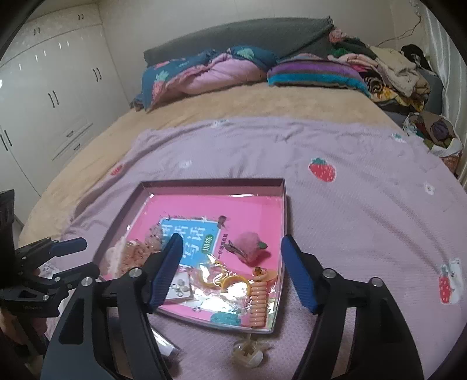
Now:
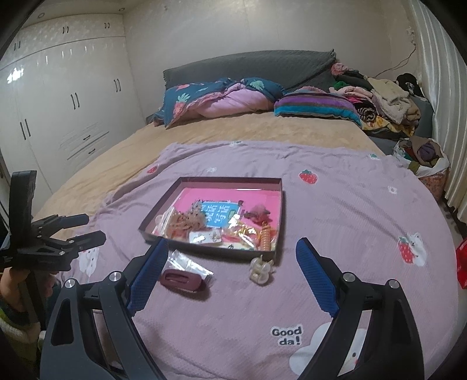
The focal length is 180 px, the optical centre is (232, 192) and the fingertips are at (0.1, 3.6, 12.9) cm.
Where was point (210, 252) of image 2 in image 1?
[174, 316]
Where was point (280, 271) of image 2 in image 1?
[280, 346]
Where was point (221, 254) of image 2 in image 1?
[189, 321]
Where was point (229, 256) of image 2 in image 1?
[202, 326]
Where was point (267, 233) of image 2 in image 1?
[261, 289]
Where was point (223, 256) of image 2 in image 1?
[194, 324]
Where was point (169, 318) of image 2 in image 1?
out of view
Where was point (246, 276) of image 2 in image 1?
[229, 353]
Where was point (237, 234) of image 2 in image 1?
[215, 285]
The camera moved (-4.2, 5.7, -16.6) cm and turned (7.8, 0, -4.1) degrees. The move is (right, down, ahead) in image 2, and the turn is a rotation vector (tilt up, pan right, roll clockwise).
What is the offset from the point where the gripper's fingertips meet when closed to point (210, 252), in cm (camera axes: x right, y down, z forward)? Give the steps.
Same point in image 1: (174, 316)
Lens distortion: too large to triangulate
Estimated depth ≈ 32.0 cm
Right of the camera ≈ -4.0 cm
Down from the camera ≈ 11.2 cm
From the fingertips = (right, down, depth) - fingertips = (-4.0, 11.2, 32.0) - (0.1, 3.6, 12.9) = (-4.1, 7.6, 19.1) cm
Between the fingers? no
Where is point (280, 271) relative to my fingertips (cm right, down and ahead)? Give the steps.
Same point in image 1: (280, 346)
Lens distortion: too large to triangulate
Estimated depth ≈ 27.9 cm
Right of the camera ≈ 8.4 cm
Down from the camera ≈ 13.7 cm
From the fingertips = (right, down, depth) - fingertips = (8.4, 13.7, 27.9) - (0.1, 3.6, 12.9) = (8.3, 10.1, 15.0) cm
Between the fingers? no
